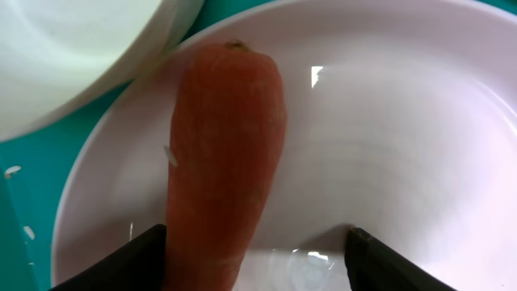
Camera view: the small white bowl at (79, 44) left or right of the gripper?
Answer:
left
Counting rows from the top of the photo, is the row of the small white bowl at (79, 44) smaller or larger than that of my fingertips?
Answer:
Smaller.
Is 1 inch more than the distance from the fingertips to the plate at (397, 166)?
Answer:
No.
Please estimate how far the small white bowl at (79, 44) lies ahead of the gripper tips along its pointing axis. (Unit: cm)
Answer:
2.1
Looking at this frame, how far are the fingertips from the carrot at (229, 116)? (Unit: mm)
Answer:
50
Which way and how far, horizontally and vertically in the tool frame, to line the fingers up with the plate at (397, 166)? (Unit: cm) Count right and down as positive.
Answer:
5.0, -2.5
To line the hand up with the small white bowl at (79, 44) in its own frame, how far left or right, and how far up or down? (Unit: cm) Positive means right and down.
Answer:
-5.9, -6.4
